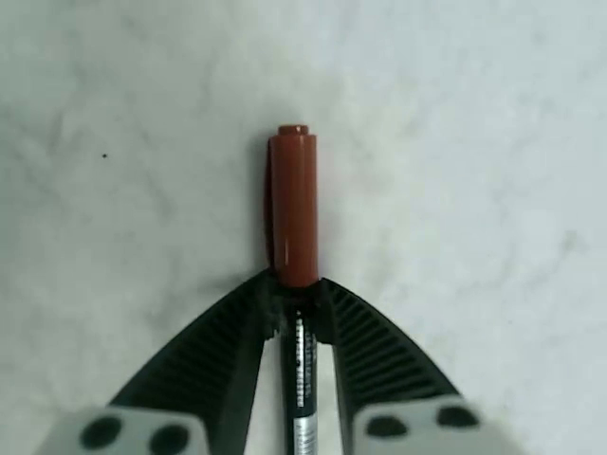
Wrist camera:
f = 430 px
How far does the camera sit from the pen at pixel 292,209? about 11.2cm
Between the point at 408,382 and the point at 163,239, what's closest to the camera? the point at 408,382
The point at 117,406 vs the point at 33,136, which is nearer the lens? the point at 117,406
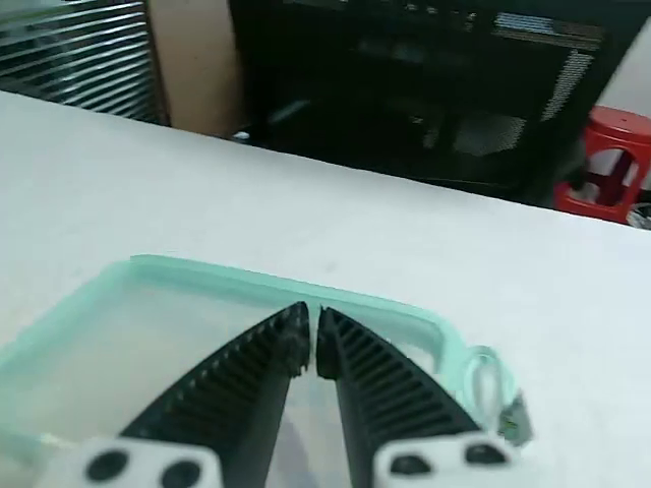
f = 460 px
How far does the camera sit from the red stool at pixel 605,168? about 161.8cm
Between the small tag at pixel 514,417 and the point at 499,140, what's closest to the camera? the small tag at pixel 514,417
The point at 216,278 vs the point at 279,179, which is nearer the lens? the point at 216,278
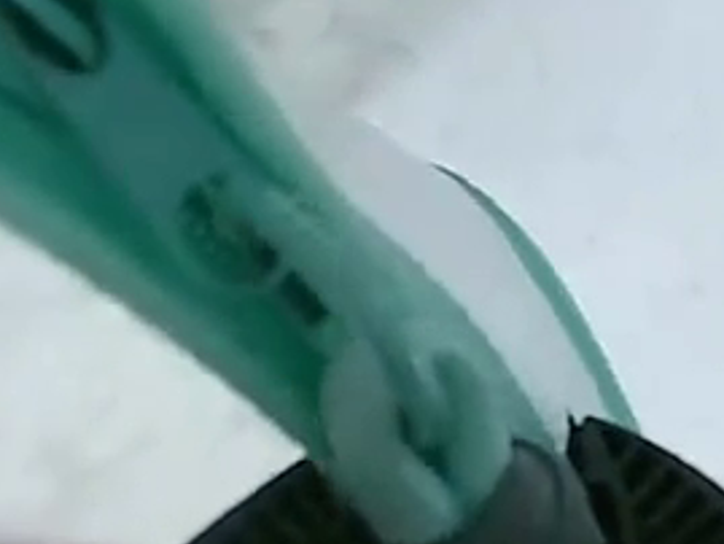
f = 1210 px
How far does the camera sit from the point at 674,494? about 11.7cm
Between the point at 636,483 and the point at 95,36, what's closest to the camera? the point at 95,36
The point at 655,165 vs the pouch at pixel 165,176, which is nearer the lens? the pouch at pixel 165,176
